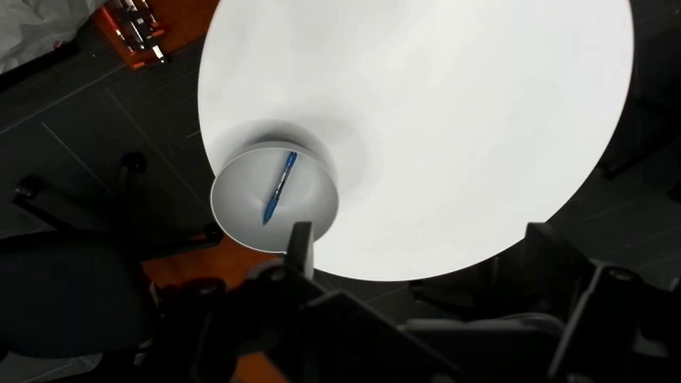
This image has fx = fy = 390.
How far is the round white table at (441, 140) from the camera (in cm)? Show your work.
Actual span ~ 60.5 cm
Opposite edges: (202, 140), (609, 140)
Apparent span = 609 - 202 = 407 px
Depth = focal length * actual span / apparent span = 390 * 60.5 / 407 = 58.0 cm
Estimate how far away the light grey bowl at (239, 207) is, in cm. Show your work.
Actual span ~ 16.8 cm
Opposite edges: (215, 219), (330, 174)
Apparent span = sqrt((330 - 215)**2 + (219 - 174)**2) = 123 px
Depth = focal length * actual span / apparent span = 390 * 16.8 / 123 = 53.3 cm
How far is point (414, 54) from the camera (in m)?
0.502
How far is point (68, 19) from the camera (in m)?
0.931
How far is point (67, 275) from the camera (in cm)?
99.6
